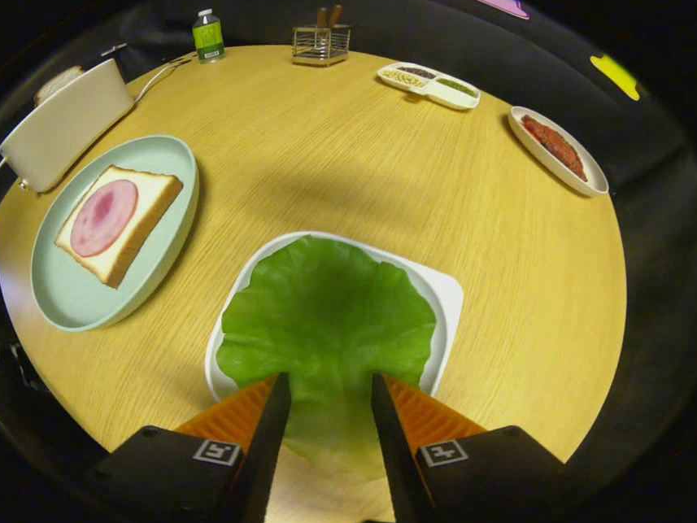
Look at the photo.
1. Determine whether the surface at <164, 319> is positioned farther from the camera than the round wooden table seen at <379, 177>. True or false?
False
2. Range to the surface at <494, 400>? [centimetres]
14.8cm
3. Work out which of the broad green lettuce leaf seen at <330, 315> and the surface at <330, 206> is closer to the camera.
The broad green lettuce leaf seen at <330, 315>
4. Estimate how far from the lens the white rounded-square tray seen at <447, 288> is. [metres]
0.177m
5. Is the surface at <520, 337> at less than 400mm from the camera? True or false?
True
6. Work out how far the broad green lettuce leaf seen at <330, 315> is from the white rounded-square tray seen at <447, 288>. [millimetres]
85mm
